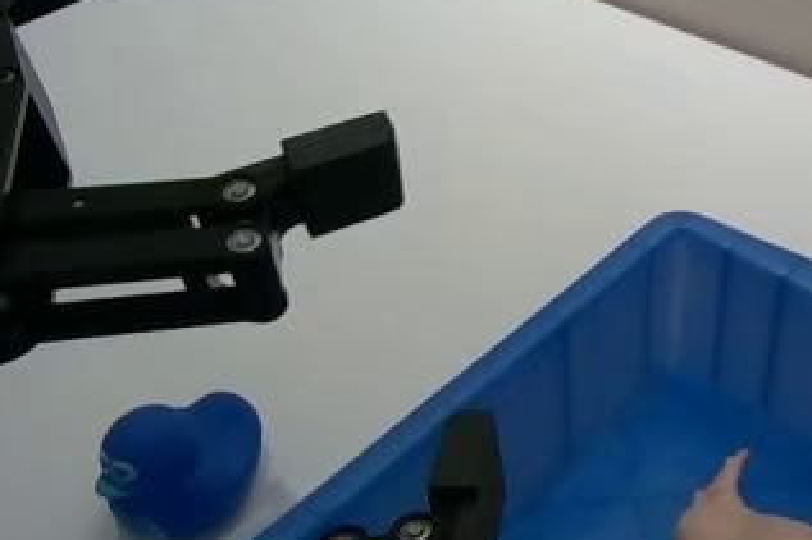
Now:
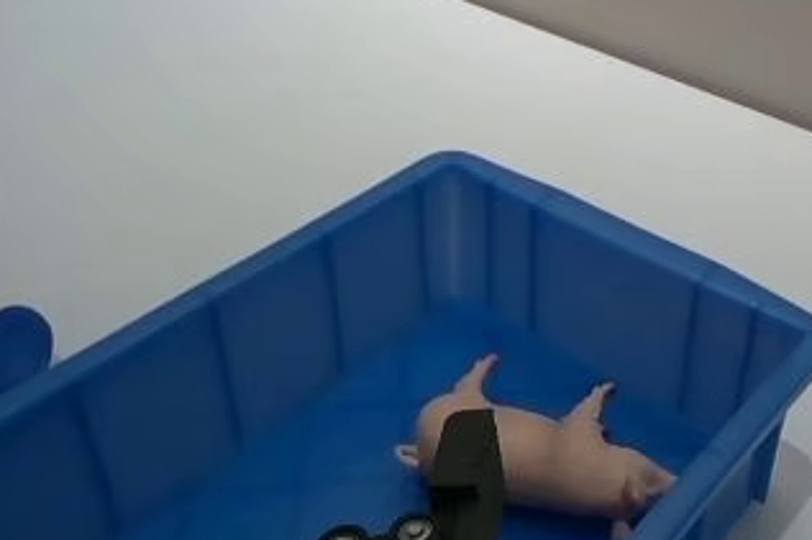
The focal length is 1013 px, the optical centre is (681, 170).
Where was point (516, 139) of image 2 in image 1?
[702, 171]
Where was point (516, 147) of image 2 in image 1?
[704, 180]
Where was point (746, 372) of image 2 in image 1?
out of view
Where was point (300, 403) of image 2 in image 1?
[530, 499]
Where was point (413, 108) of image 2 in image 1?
[588, 136]
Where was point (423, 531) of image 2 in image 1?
on the gripper
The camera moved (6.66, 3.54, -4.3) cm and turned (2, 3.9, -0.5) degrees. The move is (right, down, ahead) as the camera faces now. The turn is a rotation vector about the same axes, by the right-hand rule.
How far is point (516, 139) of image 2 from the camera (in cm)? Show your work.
Match in image 1: (702, 171)
Lens distortion: small
Without the rotation = (702, 171) rotated by (-2, -3.9, 0.5) degrees = (633, 206)
Parallax in x = 633 - 516 = 117 px
Pixels from centre = 633 - 681 = -48 px
Depth = (focal length · move right - pixels from centre · move ahead) / parallax = (1013 · 6.66 - (-48) · (-4.3)) / 117 = (6746.58 - 206.4) / 117 = 6540.18 / 117 = 55.9 cm
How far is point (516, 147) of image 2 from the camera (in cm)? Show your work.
Match in image 1: (704, 180)
Lens distortion: small
Without the rotation = (704, 180) rotated by (-2, -3.9, 0.5) degrees = (635, 215)
Parallax in x = 635 - 516 = 119 px
Pixels from centre = 635 - 681 = -46 px
Depth = (focal length · move right - pixels from centre · move ahead) / parallax = (1013 · 6.66 - (-46) · (-4.3)) / 119 = (6746.58 - 197.8) / 119 = 6548.78 / 119 = 55.0 cm
